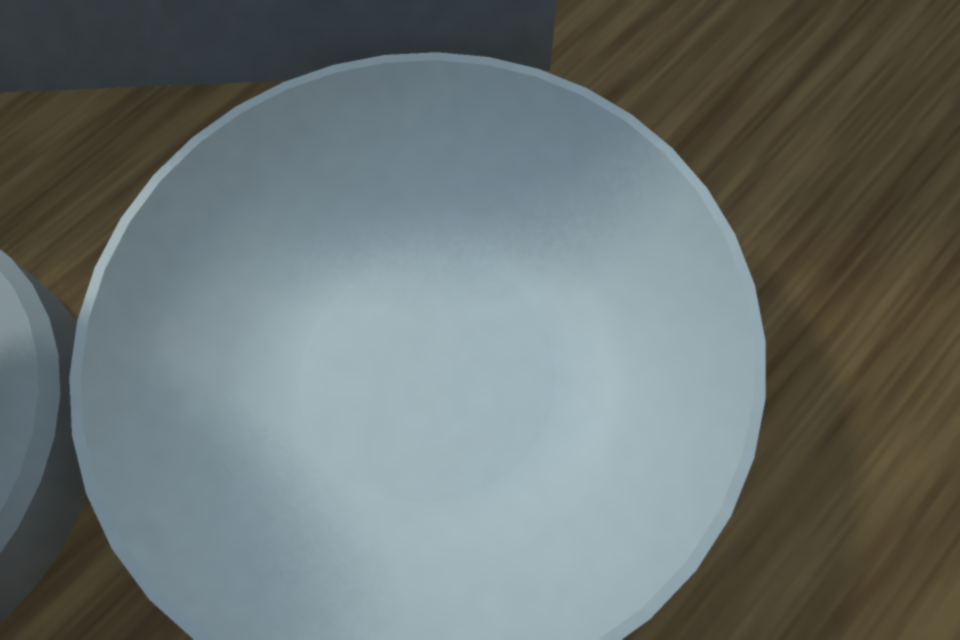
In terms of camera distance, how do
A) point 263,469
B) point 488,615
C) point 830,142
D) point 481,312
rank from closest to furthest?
point 488,615, point 263,469, point 481,312, point 830,142

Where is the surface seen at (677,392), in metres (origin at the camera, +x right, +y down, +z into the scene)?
(0.057, 0.021, 0.243)

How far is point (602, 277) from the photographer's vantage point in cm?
26.7

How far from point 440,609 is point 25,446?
0.387 ft

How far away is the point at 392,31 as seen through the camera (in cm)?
28.9

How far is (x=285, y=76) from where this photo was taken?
308mm

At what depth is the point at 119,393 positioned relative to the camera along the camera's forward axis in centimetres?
23.4

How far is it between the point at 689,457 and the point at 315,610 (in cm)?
10.7

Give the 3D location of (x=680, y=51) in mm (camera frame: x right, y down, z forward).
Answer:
(74, -99, 313)

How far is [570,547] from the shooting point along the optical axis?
232mm

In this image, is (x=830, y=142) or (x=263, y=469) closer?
(x=263, y=469)

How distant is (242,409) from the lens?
0.256m

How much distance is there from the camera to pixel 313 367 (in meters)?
0.264

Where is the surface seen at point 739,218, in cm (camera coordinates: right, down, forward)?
(8.8, -3.4, 28.6)

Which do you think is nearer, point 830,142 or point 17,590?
point 17,590

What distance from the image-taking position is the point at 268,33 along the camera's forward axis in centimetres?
28.7

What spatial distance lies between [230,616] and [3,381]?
91mm

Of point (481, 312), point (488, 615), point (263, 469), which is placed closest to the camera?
point (488, 615)

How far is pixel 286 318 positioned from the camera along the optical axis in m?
0.270

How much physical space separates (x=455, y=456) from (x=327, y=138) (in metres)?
0.109

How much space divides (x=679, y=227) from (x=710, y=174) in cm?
5.2

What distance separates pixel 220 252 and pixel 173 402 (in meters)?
0.049
